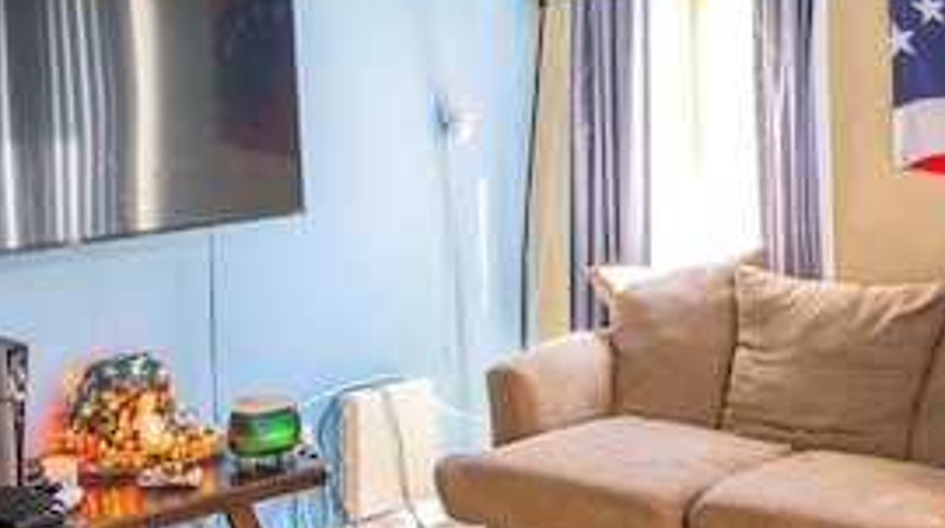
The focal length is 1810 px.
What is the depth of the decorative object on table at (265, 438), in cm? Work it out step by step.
Edge pixels: (226, 433), (303, 433)
Real span ≈ 17.6 cm
Apparent span = 303 - 226 = 77 px
Distance = focal length * real span / apparent span = 1810 * 17.6 / 77 = 413.7 cm
